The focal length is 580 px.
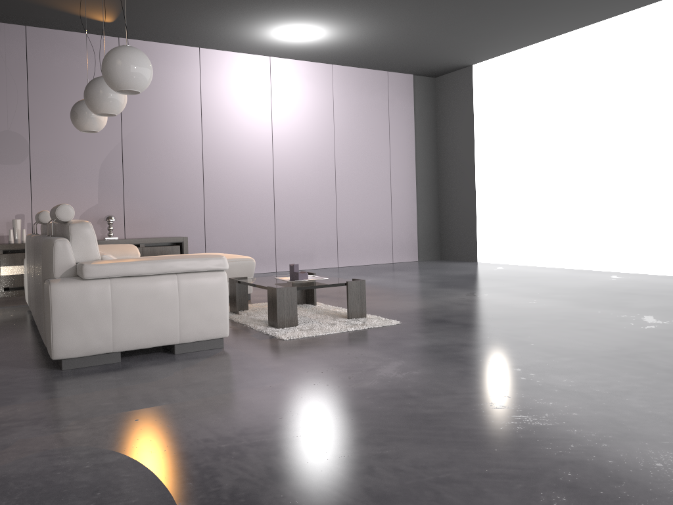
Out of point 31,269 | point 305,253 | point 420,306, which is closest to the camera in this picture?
point 31,269

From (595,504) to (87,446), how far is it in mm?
1541

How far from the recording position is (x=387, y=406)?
2.24m

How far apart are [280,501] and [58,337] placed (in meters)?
1.87

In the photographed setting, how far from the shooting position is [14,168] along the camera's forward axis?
651 centimetres

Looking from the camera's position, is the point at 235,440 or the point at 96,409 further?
the point at 96,409

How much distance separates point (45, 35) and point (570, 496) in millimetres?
7109

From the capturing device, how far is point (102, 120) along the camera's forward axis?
514 centimetres

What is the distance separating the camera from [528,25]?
7.05 metres

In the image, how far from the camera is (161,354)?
323cm

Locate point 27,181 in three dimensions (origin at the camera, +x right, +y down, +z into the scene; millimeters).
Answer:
(-3487, -481, 6578)

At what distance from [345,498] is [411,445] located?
40cm

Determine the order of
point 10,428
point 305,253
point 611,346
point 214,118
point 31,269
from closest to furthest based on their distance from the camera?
point 10,428, point 611,346, point 31,269, point 214,118, point 305,253

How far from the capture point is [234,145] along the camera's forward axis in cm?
782

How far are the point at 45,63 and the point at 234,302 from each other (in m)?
4.14

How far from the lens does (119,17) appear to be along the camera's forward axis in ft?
21.0

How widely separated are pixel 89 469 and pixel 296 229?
259 inches

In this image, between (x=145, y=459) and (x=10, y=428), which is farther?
(x=10, y=428)

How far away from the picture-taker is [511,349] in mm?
3123

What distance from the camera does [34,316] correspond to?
3.99 metres

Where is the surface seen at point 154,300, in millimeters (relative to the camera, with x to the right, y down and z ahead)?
(-978, 411, 3132)

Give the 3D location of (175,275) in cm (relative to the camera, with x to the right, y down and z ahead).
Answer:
(-89, 29, 322)

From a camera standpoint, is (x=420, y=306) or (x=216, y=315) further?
(x=420, y=306)
